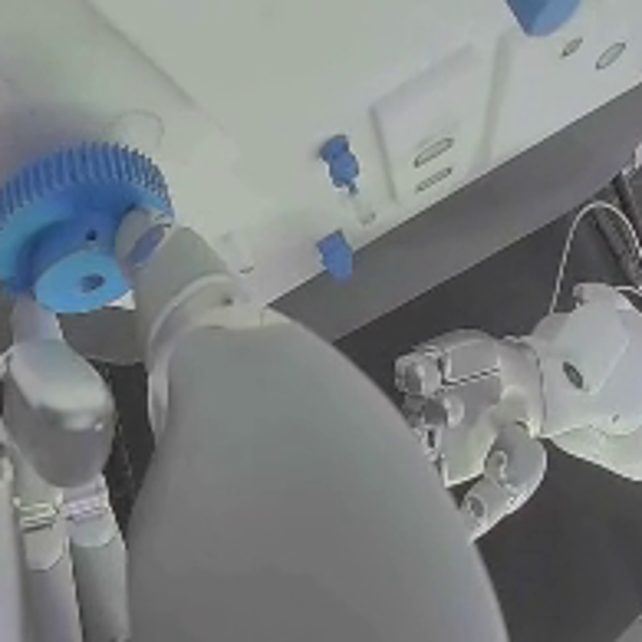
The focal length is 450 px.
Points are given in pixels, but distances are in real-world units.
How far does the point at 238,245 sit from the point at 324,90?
10.5 centimetres

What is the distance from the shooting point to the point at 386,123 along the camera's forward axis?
20.1 centimetres

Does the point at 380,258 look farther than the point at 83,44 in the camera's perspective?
Yes

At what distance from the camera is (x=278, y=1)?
0.359 feet

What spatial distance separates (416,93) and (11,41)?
0.159m

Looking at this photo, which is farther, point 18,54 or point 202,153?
point 202,153

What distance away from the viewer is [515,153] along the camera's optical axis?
1.086ft

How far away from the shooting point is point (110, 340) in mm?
290

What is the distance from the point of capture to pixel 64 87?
0.334 ft

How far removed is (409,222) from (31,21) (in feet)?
1.055

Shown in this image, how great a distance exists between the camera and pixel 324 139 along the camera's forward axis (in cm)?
20.0

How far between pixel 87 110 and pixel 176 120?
33 mm

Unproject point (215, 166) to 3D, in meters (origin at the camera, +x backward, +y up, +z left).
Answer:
(-0.176, 0.051, 0.040)

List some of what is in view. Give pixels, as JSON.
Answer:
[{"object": "gear", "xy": [77, 225]}]

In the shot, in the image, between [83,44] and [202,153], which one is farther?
[202,153]

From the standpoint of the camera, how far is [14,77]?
89mm

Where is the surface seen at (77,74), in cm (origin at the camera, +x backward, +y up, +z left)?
(-10.1, 5.6, 6.1)

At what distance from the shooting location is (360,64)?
163mm
